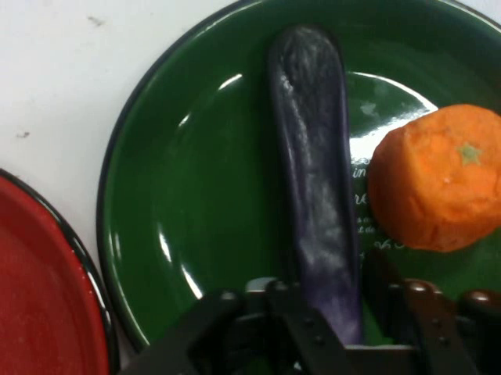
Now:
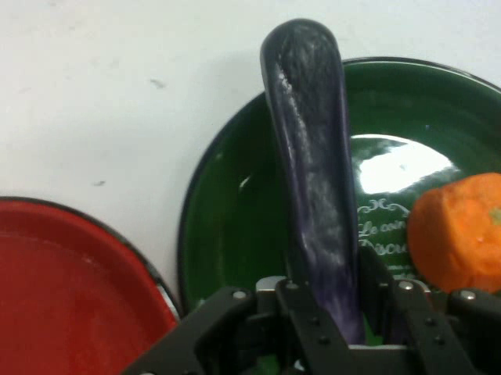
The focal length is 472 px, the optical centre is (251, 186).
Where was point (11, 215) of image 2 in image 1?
out of view
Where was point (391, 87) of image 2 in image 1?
[354, 12]
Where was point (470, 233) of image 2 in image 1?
[434, 174]
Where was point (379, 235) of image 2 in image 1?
hidden
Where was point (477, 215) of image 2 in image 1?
[443, 152]
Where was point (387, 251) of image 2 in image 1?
hidden
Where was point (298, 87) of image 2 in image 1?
moved
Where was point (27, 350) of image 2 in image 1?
out of view
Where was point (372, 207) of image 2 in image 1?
hidden
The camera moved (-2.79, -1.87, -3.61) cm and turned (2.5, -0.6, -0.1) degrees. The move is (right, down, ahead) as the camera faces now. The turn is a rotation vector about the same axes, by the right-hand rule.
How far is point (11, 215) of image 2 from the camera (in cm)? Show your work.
Same point in image 1: out of view, so can't triangulate
Depth by eye ≈ 26.9 cm
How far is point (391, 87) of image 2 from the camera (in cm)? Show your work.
Same point in image 1: (354, 12)
Lens distortion: small
Without the rotation = (354, 12) rotated by (-2.5, 0.6, 0.1) degrees = (358, 35)
Parallax in y = 35 - 87 = -52 px
Pixels from centre = 35 - 186 = -151 px
Depth = (focal length · move down - pixels from centre · move ahead) / parallax = (472 · (-1.87) - (-151) · (-3.61)) / (-52) = (-882.64 - 545.11) / (-52) = -1427.75 / (-52) = 27.5 cm
